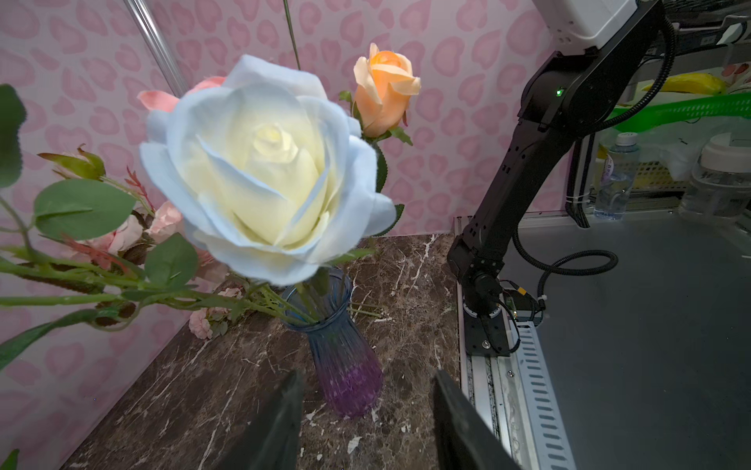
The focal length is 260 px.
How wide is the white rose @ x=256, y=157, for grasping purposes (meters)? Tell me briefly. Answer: I'd estimate 0.062 metres.
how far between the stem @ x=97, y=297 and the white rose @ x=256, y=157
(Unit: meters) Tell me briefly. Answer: My estimate is 0.140 metres.
